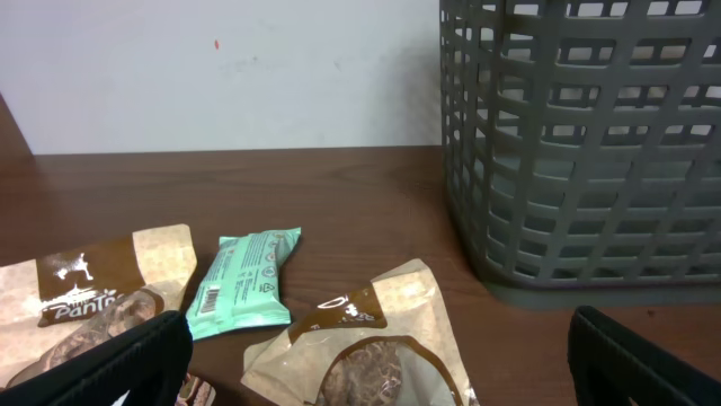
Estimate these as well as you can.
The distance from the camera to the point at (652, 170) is 8.7 in.
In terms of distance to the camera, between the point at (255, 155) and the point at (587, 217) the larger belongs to the point at (255, 155).
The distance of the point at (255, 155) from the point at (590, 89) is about 20.0 in.
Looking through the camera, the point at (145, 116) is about 23.5 in away.
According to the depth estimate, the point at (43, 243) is 16.2 in from the camera.
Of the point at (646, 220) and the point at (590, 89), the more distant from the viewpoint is the point at (646, 220).
